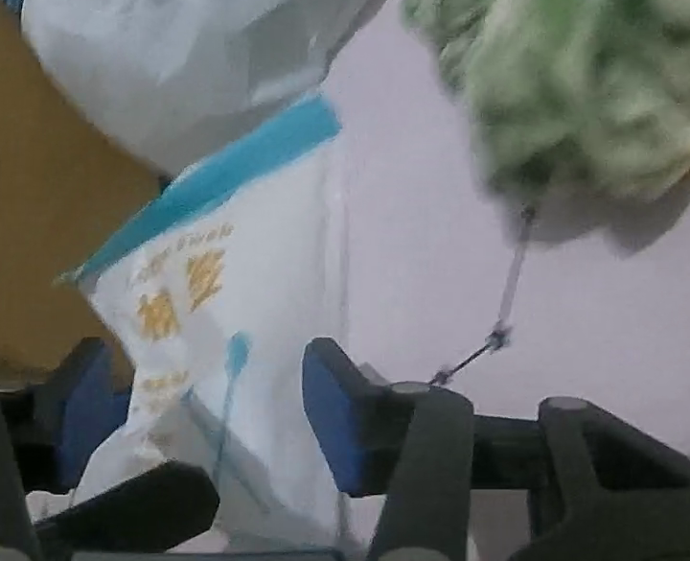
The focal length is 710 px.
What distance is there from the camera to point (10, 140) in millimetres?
256

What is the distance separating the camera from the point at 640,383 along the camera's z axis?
121 millimetres

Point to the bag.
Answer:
[223,351]

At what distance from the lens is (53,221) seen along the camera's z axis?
263 millimetres

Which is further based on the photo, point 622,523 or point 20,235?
point 20,235

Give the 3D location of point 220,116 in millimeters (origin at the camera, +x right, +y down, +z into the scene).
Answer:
(-42, -56, 237)

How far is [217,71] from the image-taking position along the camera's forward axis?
218mm

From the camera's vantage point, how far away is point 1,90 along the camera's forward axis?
0.257 m

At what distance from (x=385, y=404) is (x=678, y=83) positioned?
71 mm

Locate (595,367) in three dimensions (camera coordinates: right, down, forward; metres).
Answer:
(0.048, 0.017, 0.129)

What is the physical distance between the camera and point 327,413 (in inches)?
4.29

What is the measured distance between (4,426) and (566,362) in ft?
0.331

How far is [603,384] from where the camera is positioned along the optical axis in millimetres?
127

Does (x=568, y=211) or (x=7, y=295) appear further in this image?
(x=7, y=295)

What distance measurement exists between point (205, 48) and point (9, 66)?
4.14 inches

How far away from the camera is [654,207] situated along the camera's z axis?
12.3 centimetres

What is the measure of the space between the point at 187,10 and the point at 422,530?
187mm
